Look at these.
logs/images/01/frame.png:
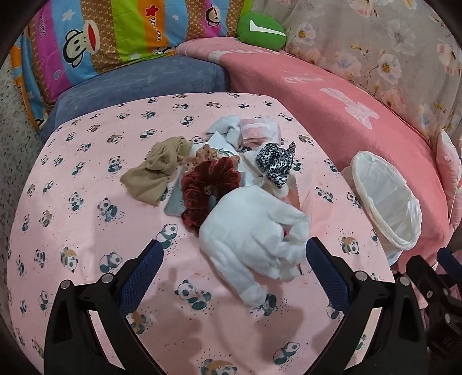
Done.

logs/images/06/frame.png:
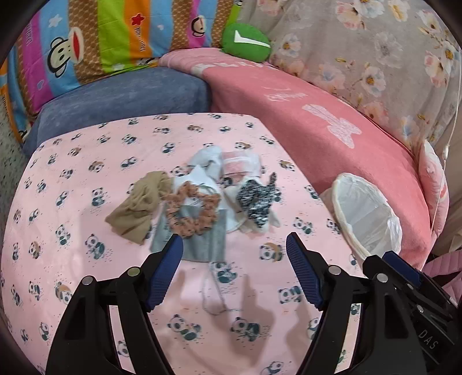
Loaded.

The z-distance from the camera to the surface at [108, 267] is 16.2 centimeters.
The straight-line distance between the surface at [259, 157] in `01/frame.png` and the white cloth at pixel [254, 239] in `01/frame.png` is 10.6 centimeters.
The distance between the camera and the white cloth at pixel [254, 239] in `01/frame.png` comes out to 13.8 centimeters.
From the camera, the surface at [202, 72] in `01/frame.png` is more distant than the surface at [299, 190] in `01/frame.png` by 34.0 centimeters.
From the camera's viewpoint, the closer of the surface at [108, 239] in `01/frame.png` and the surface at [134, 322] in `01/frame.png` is the surface at [134, 322] in `01/frame.png`.
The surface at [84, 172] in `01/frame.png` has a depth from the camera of 21.3 centimeters.
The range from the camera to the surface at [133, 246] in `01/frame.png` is 16.8 centimeters.
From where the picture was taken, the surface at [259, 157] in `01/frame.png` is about 20.9 centimeters away.
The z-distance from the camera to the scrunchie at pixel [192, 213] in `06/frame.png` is 22.3 centimeters.
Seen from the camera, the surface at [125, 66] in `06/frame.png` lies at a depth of 59.5 centimeters.
